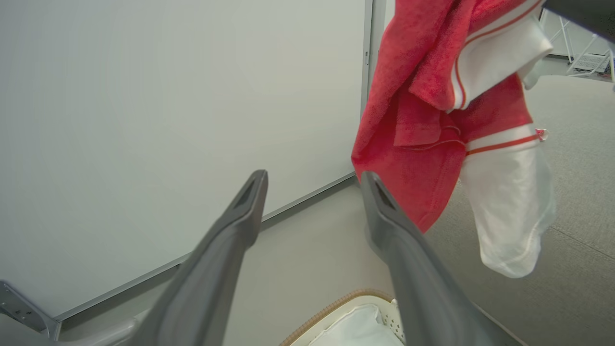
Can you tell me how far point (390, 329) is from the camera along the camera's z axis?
45.5cm

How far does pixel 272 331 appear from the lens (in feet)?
1.75

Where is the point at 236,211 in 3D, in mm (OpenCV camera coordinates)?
(-25, 17, 82)

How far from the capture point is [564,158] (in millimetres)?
394

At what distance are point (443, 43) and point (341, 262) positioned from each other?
2.110 ft

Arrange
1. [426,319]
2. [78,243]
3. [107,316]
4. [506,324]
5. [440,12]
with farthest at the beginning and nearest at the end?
[107,316], [78,243], [506,324], [440,12], [426,319]

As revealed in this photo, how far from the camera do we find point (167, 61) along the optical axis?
1.452 feet

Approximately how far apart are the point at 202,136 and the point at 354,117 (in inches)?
19.51

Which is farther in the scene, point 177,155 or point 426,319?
point 177,155

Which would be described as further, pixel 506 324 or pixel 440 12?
pixel 506 324

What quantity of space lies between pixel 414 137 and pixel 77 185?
59.5 centimetres

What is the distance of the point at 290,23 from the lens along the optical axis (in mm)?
551

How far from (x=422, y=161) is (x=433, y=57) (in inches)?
3.68

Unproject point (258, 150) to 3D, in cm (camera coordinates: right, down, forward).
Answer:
(-13.6, -3.9, 64.2)

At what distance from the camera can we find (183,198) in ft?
1.88

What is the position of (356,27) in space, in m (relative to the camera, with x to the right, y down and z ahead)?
(0.141, -0.397, 0.666)

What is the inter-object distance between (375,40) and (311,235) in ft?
2.17

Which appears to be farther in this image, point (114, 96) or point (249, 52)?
point (249, 52)

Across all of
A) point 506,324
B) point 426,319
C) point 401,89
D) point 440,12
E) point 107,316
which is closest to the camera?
point 426,319

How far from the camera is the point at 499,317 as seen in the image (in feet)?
1.33

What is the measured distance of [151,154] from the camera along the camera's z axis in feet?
1.61

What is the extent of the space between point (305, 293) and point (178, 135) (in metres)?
0.50

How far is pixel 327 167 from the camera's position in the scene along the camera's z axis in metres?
0.83
